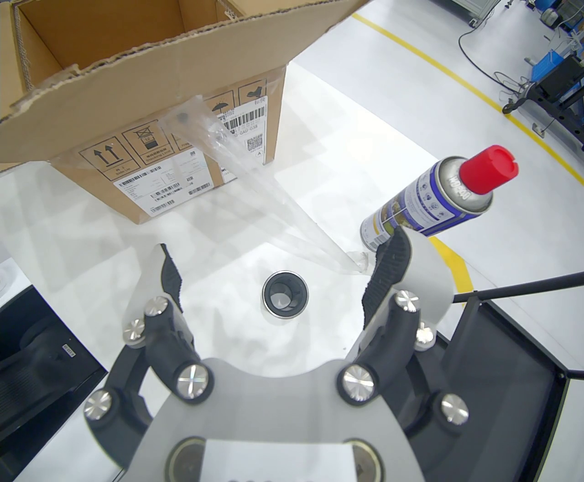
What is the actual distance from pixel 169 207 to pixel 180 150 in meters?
0.11

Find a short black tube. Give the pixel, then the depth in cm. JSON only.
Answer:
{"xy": [284, 298], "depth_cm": 30.3}

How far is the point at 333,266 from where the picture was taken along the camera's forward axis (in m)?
0.32

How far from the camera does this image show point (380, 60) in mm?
1567

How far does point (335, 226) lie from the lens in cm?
34.2

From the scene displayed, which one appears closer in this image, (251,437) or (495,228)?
(251,437)

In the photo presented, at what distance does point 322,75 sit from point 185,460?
5.941 ft

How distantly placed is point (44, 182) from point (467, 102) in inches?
93.61

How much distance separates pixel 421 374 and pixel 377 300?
1.10 inches

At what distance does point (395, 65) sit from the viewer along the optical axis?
5.146 feet

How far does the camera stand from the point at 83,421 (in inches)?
16.36

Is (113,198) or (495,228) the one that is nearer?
(113,198)

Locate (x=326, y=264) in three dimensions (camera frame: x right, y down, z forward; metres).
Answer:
(0.064, 0.044, 0.323)

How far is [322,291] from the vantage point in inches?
12.27

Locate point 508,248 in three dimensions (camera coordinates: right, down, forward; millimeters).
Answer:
(1276, 74, 1122)

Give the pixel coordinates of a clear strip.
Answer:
(255,182)

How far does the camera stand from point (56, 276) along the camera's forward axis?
284 mm

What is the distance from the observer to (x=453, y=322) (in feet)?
2.98

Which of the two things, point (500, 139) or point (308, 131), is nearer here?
point (308, 131)
